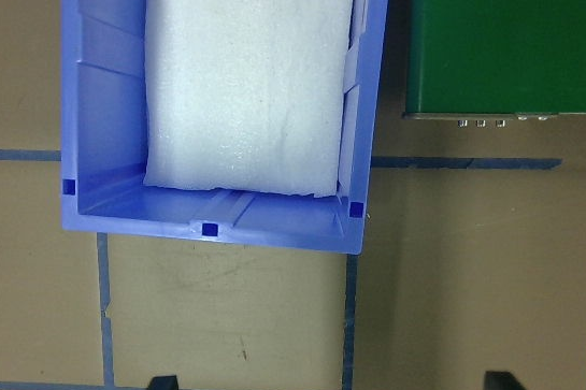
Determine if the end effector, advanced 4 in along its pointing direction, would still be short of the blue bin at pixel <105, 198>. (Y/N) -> Y
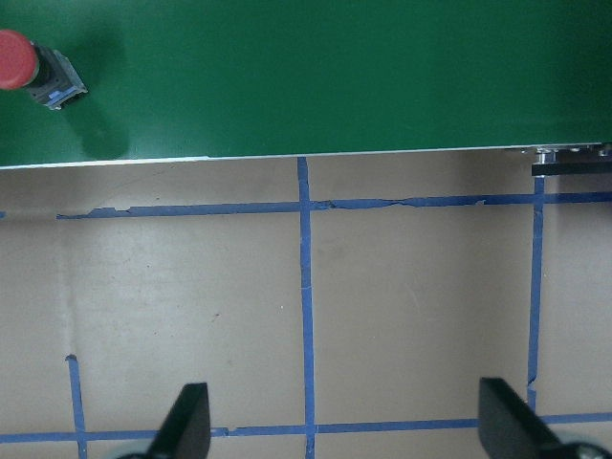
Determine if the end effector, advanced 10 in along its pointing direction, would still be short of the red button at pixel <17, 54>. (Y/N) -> N
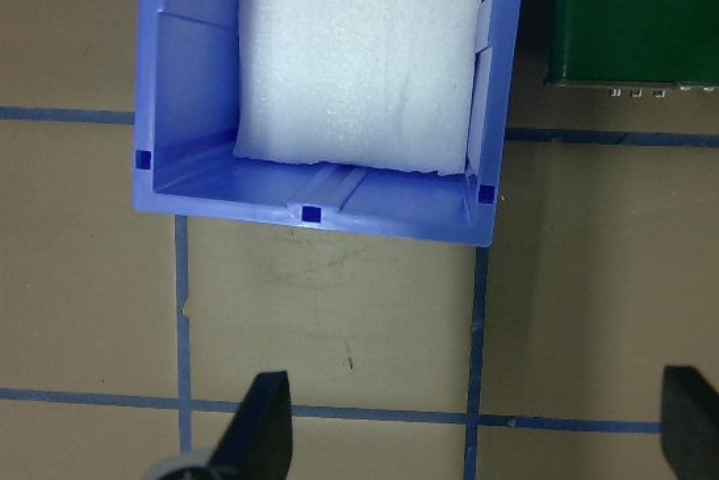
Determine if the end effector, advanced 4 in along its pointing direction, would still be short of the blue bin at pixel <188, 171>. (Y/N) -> Y
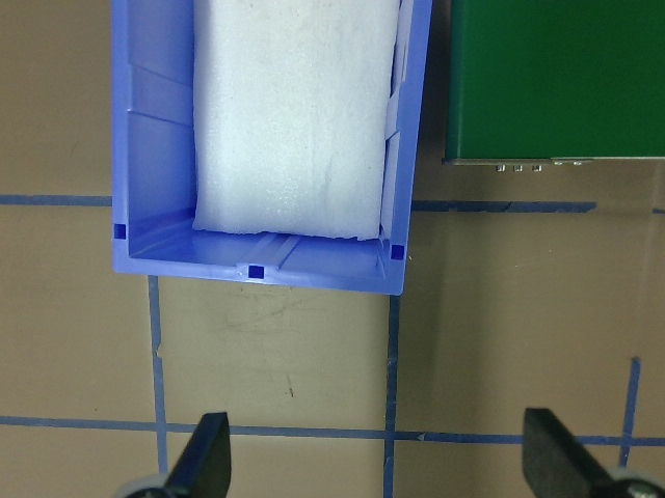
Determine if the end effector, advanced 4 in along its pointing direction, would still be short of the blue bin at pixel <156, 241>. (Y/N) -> Y
